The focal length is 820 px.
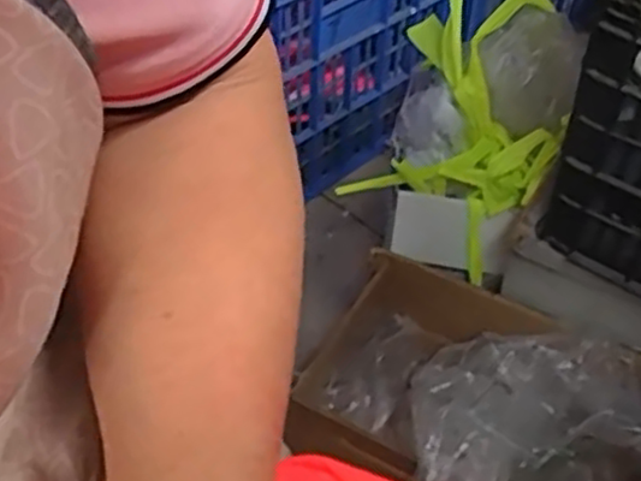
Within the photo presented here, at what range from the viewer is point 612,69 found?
2.116 ft

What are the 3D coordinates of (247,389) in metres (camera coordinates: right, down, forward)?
(-0.021, 0.043, 0.242)

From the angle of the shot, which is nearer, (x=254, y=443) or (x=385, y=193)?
(x=254, y=443)

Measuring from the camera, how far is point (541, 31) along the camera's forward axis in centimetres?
101.4

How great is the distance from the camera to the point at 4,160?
0.19 meters

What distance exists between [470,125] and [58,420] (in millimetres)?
793

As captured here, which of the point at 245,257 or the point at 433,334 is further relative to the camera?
the point at 433,334

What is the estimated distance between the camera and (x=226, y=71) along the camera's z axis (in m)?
0.29

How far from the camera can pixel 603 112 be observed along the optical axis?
67.8 centimetres

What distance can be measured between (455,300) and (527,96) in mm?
281

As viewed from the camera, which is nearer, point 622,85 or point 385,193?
point 622,85

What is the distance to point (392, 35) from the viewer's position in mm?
1380

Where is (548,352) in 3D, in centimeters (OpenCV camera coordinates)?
(24.4, 12.0, 86.1)

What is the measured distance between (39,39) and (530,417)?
0.71 meters

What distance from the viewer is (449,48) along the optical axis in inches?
40.56

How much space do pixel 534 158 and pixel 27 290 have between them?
0.82 m

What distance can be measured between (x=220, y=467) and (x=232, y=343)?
0.121 feet

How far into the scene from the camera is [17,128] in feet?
0.63

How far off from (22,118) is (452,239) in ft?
2.76

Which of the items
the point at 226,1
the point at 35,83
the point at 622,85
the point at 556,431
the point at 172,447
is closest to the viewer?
the point at 35,83

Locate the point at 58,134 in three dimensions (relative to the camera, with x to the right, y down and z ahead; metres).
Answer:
(-0.063, -0.026, 0.206)

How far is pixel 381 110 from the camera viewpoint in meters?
1.50

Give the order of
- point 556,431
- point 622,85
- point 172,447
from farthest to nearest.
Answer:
point 556,431, point 622,85, point 172,447
